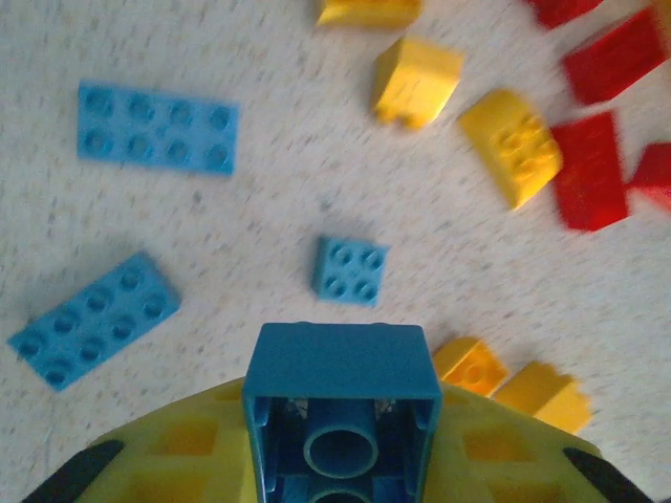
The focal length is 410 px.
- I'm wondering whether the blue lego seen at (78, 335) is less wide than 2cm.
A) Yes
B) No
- B) No
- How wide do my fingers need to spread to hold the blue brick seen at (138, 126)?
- 3.1cm.
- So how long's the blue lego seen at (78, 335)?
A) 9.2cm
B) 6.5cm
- B) 6.5cm
